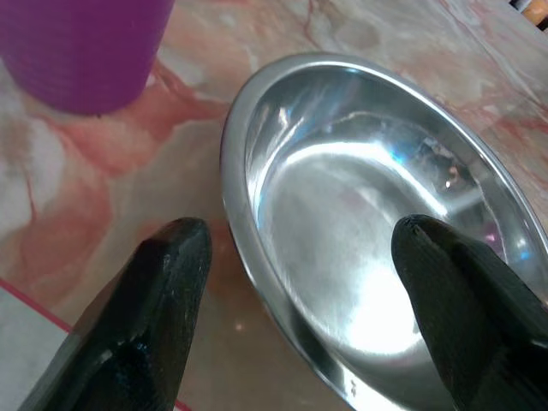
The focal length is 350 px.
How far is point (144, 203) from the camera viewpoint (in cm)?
13.9

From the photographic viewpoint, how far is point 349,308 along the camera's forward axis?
0.15 meters

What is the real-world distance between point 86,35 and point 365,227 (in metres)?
0.14

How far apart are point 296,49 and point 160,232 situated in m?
0.20

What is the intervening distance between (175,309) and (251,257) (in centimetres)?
2.7

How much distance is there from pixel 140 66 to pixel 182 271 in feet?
0.33

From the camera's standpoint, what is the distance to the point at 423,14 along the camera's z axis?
1.313ft

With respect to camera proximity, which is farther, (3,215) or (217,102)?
(217,102)

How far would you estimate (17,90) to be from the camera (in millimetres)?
141

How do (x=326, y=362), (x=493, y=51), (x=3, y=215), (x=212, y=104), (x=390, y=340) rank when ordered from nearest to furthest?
(x=326, y=362) → (x=3, y=215) → (x=390, y=340) → (x=212, y=104) → (x=493, y=51)

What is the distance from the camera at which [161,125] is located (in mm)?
161

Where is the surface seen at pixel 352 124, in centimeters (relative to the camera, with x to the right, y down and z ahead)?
(4.1, -4.4, 18.8)

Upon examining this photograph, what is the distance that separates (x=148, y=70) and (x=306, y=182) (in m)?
0.09

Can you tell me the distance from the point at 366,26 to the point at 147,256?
1.040 ft

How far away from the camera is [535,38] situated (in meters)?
0.60

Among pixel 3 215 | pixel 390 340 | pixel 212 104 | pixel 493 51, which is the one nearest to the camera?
pixel 3 215

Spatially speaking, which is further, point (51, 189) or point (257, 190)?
point (257, 190)

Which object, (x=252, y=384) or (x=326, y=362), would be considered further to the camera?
(x=252, y=384)

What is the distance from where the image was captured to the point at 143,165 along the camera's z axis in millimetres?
147

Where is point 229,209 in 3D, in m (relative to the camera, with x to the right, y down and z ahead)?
(-0.014, 0.001, 0.100)

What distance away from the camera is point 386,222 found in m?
0.19

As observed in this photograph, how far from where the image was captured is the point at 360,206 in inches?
7.36

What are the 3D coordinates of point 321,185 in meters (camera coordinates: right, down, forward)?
(0.023, -0.011, 0.181)
